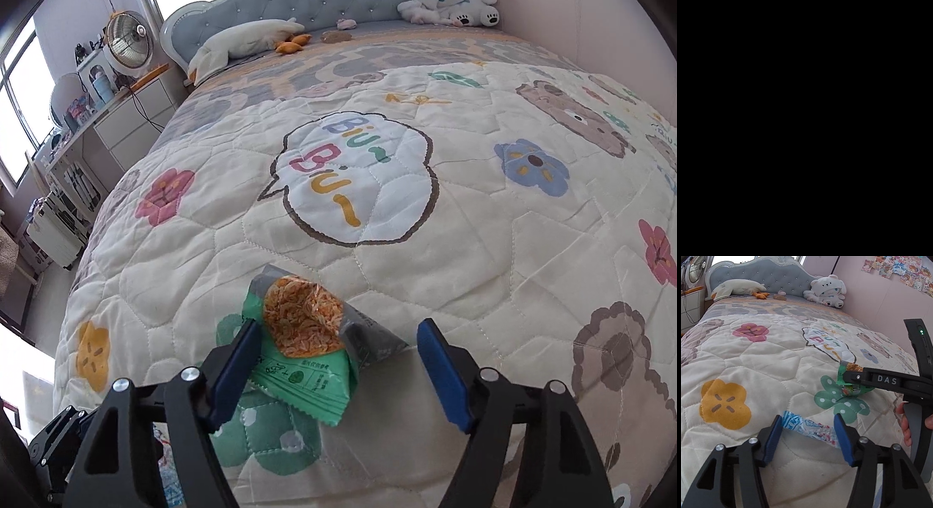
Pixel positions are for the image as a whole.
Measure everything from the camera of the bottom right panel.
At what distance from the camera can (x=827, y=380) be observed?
7.76 inches

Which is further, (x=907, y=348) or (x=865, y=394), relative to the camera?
(x=907, y=348)

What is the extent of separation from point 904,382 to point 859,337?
1.745 feet

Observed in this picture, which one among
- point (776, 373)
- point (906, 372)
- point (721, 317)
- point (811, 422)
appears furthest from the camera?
point (906, 372)

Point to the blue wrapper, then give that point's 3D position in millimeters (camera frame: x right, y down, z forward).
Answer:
(810, 428), at (3, 47, 113)

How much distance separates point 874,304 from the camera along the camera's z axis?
1.233 meters

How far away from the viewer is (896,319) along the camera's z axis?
1073 millimetres

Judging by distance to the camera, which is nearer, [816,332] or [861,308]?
[816,332]

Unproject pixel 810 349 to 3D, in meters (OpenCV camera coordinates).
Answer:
(0.007, -0.070, 0.253)

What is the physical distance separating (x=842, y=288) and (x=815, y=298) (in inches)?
19.22

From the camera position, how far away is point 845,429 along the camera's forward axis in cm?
8.9

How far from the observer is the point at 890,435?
0.147 meters

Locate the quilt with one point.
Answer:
[761,364]

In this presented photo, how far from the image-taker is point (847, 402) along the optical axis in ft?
0.569

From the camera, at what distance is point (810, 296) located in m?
1.508

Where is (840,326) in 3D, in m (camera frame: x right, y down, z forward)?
(0.181, -0.301, 0.579)

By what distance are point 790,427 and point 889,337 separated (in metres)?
1.724

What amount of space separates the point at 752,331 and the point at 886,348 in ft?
2.808

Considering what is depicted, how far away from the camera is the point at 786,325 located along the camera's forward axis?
1.026ft
